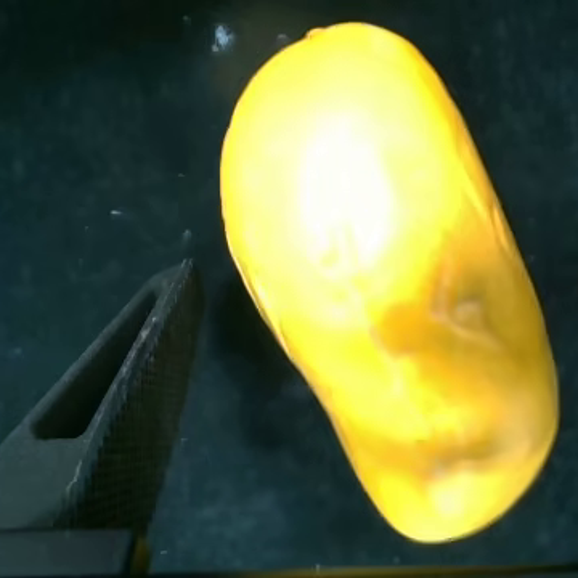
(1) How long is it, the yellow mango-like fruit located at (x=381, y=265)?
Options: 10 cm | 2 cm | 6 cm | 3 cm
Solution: 10 cm
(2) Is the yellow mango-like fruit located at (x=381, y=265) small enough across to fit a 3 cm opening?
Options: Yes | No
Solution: No
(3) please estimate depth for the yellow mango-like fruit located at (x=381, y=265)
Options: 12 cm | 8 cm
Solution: 8 cm
